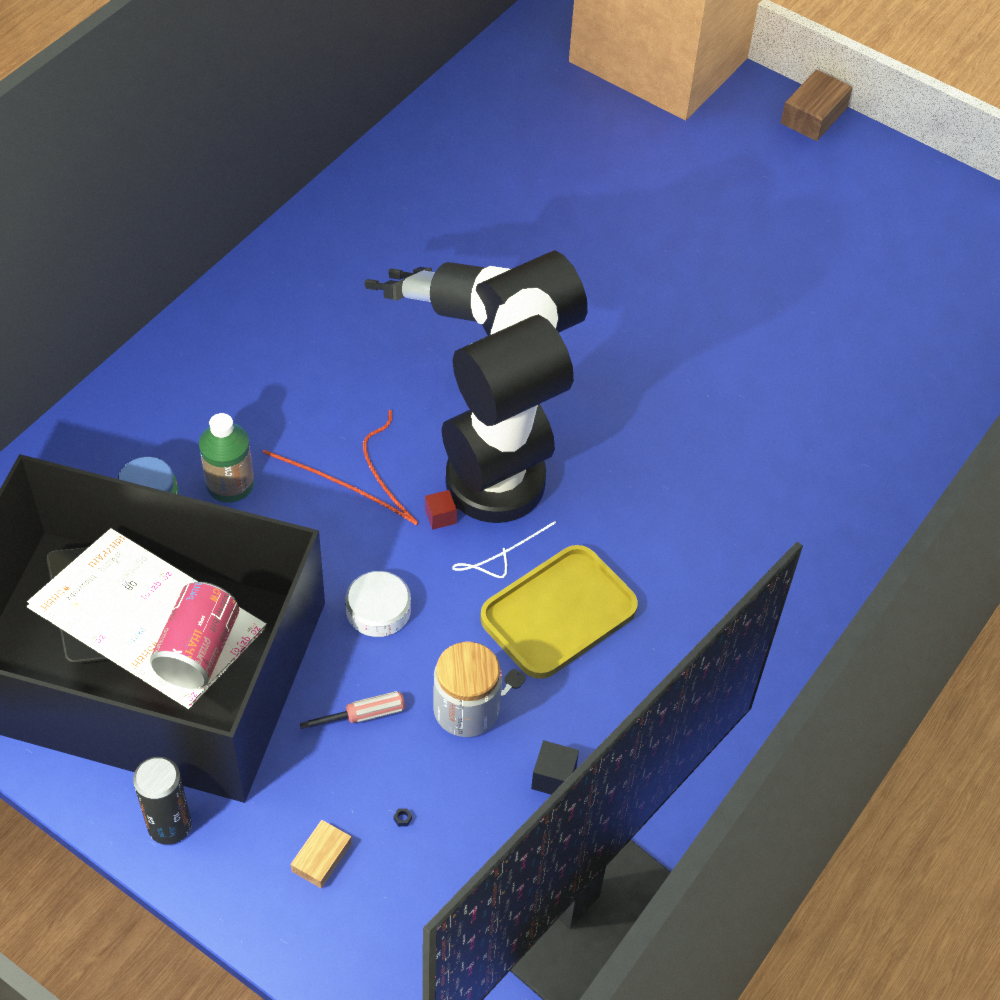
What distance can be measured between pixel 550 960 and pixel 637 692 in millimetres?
380

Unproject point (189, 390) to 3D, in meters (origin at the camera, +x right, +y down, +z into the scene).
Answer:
(-0.444, -0.157, 2.499)

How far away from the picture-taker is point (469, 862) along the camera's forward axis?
2.095m

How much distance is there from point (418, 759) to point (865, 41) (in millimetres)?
2587

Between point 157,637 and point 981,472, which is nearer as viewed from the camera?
point 981,472

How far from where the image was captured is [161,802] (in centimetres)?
199.7

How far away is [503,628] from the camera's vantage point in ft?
7.491

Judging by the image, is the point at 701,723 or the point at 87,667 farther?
the point at 87,667

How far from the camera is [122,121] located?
227.3 cm

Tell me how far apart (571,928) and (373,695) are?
0.395 m

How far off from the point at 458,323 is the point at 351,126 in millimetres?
415

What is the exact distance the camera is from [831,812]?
240.5cm

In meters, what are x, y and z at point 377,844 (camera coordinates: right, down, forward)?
(-0.148, 0.415, 2.104)

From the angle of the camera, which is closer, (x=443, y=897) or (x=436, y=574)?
(x=443, y=897)

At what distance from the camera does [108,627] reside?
2.117m

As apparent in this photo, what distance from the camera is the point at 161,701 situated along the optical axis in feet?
7.226

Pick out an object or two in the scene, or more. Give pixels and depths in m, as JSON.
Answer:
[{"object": "can", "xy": [194, 635], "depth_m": 2.042}, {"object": "cube", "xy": [553, 766], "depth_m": 2.122}]

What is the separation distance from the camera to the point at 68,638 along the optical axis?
2190 mm
